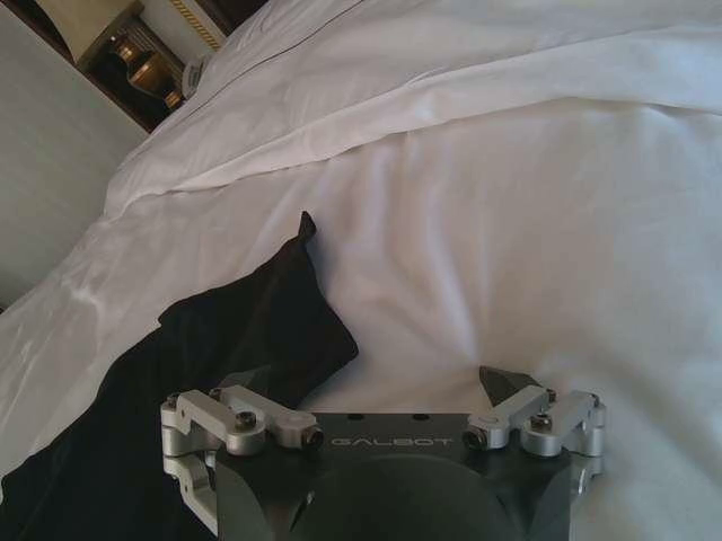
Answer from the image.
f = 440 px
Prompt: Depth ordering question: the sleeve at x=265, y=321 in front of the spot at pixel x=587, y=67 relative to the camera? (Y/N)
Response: N

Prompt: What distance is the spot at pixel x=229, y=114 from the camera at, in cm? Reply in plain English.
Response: The camera sees the spot at pixel x=229, y=114 at a depth of 62.1 cm.

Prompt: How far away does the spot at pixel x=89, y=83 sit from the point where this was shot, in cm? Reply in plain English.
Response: In this image, the depth of the spot at pixel x=89, y=83 is roughly 307.3 cm.

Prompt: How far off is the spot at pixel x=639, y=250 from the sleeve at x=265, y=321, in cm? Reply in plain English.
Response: The segment joining the sleeve at x=265, y=321 and the spot at pixel x=639, y=250 has a length of 21.6 cm.

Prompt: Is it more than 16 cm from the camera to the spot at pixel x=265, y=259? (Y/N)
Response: Y

